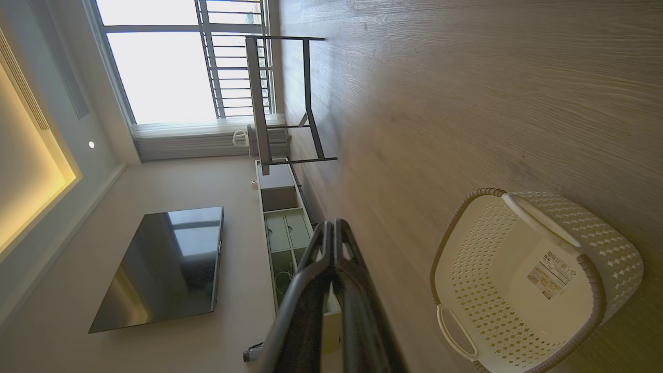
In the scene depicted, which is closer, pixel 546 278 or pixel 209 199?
pixel 546 278

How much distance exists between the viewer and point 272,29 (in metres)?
3.402

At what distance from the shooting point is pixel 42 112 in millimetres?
2208

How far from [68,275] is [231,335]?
1459 mm

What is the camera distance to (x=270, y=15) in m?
3.324

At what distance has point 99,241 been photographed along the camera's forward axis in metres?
2.216

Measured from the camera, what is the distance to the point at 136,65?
322.7cm

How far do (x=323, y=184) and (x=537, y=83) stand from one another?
1.703 meters

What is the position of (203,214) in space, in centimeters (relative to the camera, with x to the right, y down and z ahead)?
(-119.6, 28.1, 243.4)

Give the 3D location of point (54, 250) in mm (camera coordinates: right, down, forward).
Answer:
(-2320, 550, 2059)

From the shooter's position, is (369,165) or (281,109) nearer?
(369,165)

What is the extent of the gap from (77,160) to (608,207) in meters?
3.906

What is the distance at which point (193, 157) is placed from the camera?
3.703 meters

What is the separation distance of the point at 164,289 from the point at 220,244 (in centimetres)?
58.3

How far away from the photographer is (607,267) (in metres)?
0.269

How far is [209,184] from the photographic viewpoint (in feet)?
10.205

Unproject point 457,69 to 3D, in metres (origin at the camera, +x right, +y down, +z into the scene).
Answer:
(0.310, -0.281, 0.616)

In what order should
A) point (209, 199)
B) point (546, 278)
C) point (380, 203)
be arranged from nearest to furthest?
point (546, 278) → point (380, 203) → point (209, 199)

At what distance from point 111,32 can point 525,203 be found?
4.383m

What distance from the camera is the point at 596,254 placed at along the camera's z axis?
280mm

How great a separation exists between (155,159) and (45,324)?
2469 millimetres

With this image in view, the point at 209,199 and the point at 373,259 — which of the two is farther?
the point at 209,199

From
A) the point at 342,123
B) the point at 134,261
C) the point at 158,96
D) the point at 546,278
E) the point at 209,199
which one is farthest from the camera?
the point at 158,96
